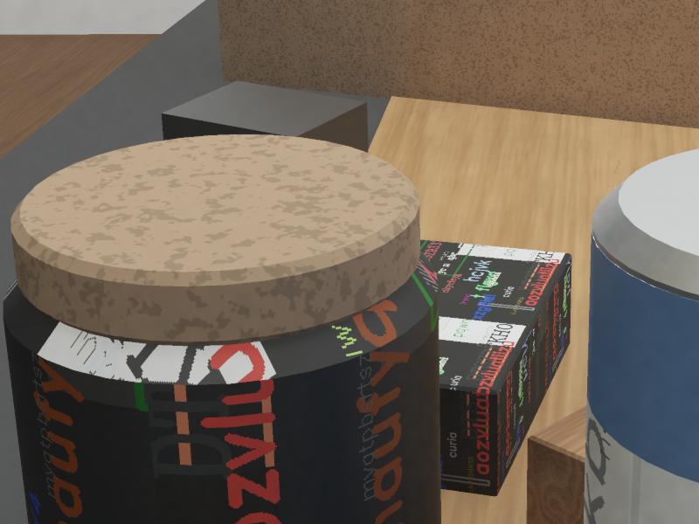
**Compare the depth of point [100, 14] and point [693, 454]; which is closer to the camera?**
Point [693, 454].

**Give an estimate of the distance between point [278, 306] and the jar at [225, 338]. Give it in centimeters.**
1.1cm.

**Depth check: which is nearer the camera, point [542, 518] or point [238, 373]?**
Point [238, 373].

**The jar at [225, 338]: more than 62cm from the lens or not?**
No.

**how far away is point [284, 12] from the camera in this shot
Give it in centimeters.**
73.2cm.

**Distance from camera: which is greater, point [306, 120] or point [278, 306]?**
Point [306, 120].

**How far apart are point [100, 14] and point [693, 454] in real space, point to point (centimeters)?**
346.0cm.

